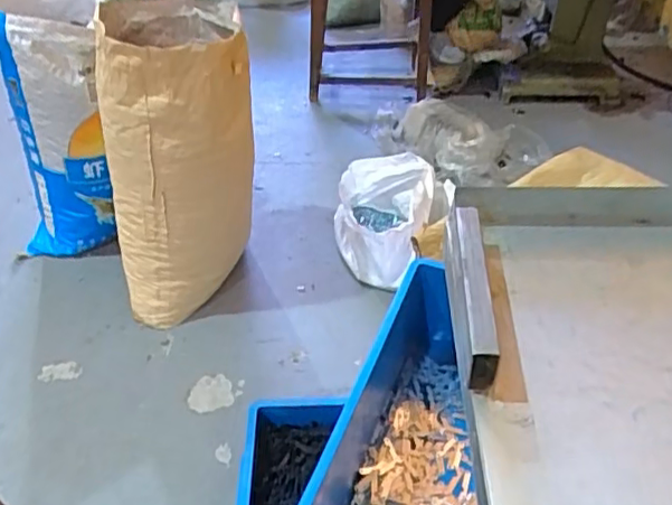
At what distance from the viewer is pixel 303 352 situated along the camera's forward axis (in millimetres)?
1558

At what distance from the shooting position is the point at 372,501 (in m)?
1.05

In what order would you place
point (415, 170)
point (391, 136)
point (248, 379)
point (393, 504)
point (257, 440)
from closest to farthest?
point (393, 504) < point (257, 440) < point (248, 379) < point (415, 170) < point (391, 136)

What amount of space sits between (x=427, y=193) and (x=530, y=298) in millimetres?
1227

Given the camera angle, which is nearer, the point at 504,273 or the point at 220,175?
the point at 504,273

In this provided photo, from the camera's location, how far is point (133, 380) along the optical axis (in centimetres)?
152.8

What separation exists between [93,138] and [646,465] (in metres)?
1.44

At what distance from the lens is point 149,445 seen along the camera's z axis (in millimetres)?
1419

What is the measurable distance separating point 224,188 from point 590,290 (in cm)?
104.9

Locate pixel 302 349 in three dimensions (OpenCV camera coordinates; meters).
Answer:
(-0.080, 0.229, 1.577)

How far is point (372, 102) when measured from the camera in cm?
272.3

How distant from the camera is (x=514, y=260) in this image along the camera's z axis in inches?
23.38

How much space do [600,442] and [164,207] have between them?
1.18m

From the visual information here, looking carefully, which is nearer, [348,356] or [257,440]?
[257,440]

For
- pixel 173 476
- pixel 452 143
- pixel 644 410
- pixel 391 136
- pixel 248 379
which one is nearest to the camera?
pixel 644 410

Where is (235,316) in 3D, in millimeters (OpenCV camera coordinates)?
(-251, 158, 1655)

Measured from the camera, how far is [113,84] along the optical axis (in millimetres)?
1304

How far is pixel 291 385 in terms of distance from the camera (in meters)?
1.52

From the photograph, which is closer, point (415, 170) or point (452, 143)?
point (415, 170)

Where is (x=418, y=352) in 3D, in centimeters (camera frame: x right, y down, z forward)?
(15.8, 19.0, 128.5)

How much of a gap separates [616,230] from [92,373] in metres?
1.26

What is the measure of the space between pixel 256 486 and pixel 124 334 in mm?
672

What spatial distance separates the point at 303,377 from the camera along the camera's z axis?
152.9cm
